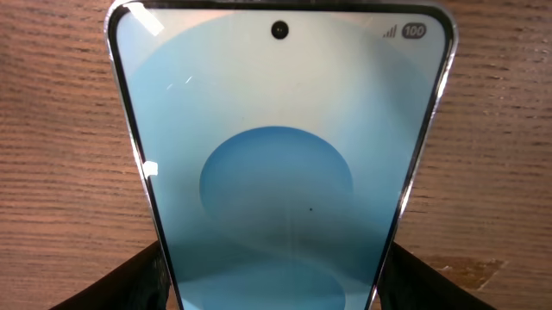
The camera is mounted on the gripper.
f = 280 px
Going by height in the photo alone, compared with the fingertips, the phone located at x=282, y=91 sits higher.
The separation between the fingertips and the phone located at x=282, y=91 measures 2.3 in.
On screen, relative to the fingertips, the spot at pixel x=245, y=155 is higher.
